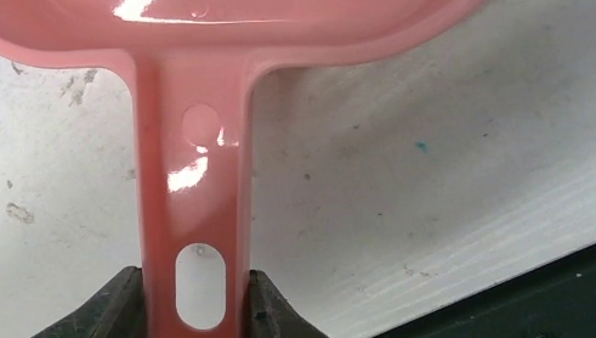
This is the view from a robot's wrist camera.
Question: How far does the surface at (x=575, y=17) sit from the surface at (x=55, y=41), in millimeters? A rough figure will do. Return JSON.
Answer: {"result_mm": 129}

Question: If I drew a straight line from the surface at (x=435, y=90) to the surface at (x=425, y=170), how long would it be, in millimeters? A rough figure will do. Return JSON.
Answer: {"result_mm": 23}

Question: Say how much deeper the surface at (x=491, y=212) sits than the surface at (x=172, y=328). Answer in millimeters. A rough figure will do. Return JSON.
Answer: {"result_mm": 41}

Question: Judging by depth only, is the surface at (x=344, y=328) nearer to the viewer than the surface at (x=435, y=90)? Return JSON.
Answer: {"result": false}

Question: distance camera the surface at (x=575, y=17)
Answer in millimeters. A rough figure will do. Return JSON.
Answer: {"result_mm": 145}

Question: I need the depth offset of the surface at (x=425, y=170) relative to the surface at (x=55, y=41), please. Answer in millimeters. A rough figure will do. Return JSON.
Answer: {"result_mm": 38}

